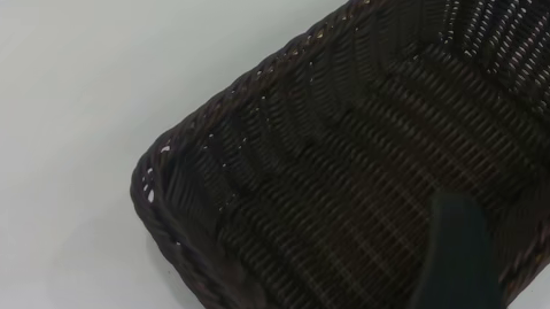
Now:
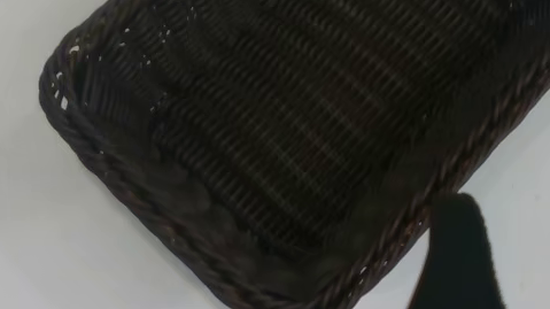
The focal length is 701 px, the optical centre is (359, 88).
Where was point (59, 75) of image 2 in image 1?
[149, 170]
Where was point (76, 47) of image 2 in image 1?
[167, 147]
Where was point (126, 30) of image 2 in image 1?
[211, 135]
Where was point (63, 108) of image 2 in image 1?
[150, 201]
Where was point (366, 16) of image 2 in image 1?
[423, 137]
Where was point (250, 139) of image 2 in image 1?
[307, 244]
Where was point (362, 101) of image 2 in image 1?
[414, 216]
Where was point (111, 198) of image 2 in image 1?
[174, 290]
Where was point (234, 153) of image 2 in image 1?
[292, 256]
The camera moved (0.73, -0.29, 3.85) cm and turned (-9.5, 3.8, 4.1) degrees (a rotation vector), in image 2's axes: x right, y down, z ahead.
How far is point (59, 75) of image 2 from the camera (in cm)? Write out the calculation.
In image 1: (149, 170)
Lens distortion: small
With the camera's turn undone = (149, 170) rotated by (9.5, -3.8, -4.1) degrees = (101, 71)
Disparity in x = 101 - 59 = 42 px
Pixels from centre = 101 - 359 = -258 px
Depth = (focal length * move right - pixels from centre * move ahead) / disparity = (701 * 0.73 - (-258) * 3.85) / 42 = (511.73 - (-993.3)) / 42 = 1505.03 / 42 = 35.8 cm
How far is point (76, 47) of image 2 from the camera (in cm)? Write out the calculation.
In image 1: (167, 147)
Lens distortion: small
With the camera's turn undone = (167, 147) rotated by (9.5, -3.8, -4.1) degrees = (117, 46)
Disparity in x = 117 - 76 = 41 px
Pixels from centre = 117 - 359 = -242 px
Depth = (focal length * move right - pixels from centre * move ahead) / disparity = (701 * 0.73 - (-242) * 3.85) / 41 = (511.73 - (-931.7)) / 41 = 1443.43 / 41 = 35.2 cm
